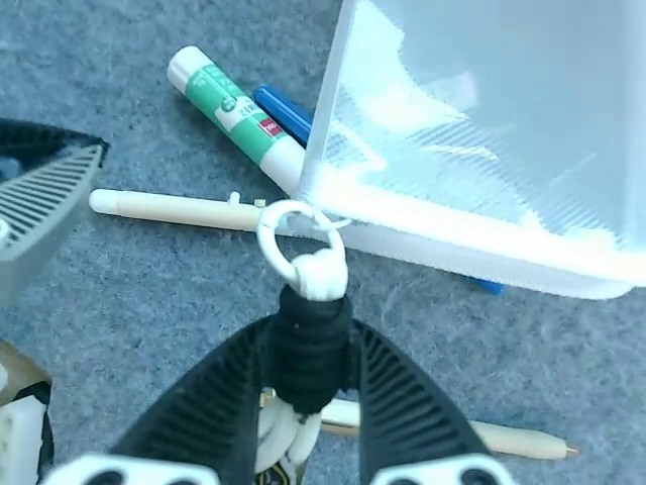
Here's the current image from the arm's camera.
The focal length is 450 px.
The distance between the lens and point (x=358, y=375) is 4.2 inches.
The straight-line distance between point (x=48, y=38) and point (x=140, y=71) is 1.9 inches.
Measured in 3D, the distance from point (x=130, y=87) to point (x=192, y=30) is 1.6 inches.
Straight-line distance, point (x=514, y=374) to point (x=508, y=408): 0.6 inches.
